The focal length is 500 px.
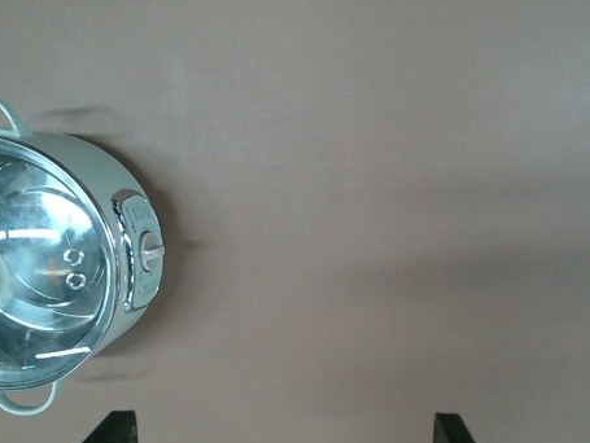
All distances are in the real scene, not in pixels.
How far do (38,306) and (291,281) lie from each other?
264 millimetres

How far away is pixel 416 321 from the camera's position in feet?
1.917

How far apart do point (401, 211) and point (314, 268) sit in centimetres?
11.9

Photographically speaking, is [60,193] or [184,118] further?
[184,118]

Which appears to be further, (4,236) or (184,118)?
(184,118)

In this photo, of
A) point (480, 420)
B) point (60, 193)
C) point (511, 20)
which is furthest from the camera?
point (480, 420)

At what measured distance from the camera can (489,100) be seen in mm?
547

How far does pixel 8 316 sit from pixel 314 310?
319 millimetres

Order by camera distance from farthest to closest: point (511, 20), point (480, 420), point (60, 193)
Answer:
point (480, 420) → point (511, 20) → point (60, 193)

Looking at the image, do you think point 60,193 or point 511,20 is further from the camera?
point 511,20

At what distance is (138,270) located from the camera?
1.601ft

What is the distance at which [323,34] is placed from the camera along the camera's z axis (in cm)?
55.0

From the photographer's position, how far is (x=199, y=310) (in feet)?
1.969

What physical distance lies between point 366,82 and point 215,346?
0.353 meters

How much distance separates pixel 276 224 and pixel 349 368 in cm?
19.5

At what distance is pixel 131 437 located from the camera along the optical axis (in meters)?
0.147

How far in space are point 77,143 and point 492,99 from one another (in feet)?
1.447

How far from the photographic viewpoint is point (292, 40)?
554 millimetres

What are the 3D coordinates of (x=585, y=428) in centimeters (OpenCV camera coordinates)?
(35.9, 25.5, 58.8)

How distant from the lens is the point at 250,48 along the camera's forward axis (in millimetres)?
557

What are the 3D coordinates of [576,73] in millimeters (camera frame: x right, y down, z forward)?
(305, -161, 538)

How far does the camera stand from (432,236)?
57.0 centimetres

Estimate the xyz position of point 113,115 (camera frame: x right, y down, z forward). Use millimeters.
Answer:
(-202, -117, 577)
